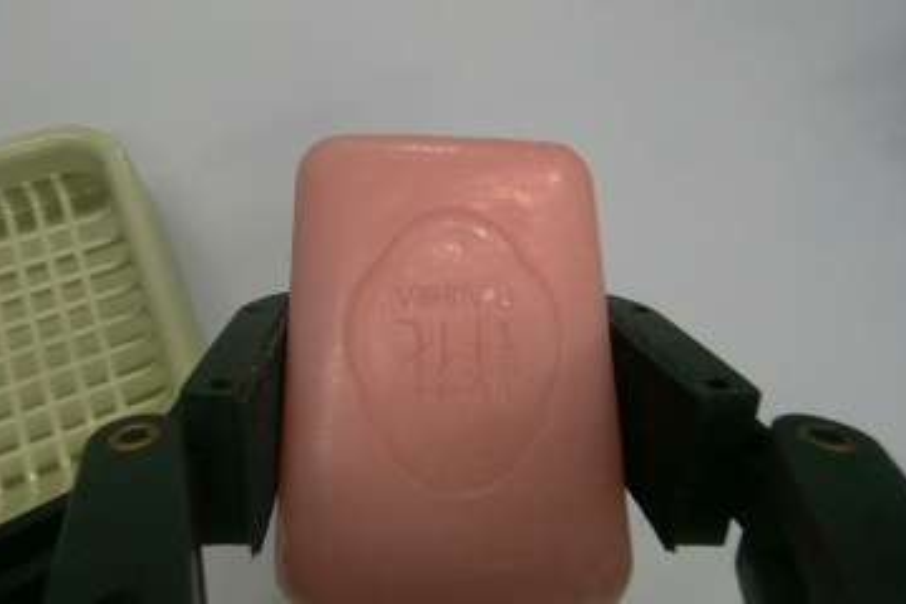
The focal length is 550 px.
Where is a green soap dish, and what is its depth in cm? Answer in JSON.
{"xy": [23, 338], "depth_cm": 16.2}
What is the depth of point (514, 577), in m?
0.068
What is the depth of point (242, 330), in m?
0.081
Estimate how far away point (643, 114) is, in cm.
24.7
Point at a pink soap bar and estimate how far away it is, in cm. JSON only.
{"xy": [454, 502], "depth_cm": 6.9}
